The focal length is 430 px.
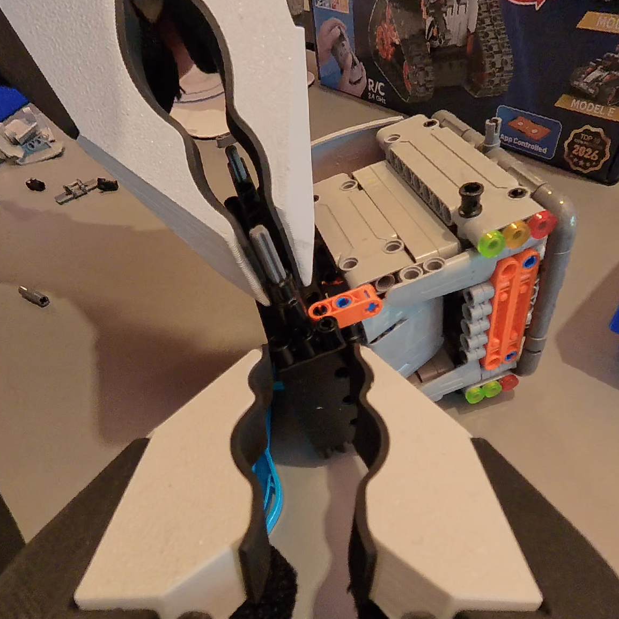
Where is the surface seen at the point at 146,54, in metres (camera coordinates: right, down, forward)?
(-0.050, -0.075, 0.150)

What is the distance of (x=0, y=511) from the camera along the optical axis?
0.181 m

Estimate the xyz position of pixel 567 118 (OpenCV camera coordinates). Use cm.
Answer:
(17.5, -12.3, 32.5)

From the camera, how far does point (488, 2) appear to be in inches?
13.19

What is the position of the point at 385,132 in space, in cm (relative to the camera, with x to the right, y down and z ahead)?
(3.1, -6.7, 19.1)

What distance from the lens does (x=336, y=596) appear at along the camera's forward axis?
146 mm

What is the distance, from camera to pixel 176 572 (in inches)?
2.32

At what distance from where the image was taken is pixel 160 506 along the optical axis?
0.233 ft

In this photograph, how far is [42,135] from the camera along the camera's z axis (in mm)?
469

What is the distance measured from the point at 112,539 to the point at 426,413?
0.069 meters

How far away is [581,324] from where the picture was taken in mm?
232

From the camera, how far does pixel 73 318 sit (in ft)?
0.923

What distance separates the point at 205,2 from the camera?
0.394 ft

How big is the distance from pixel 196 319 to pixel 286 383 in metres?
0.142
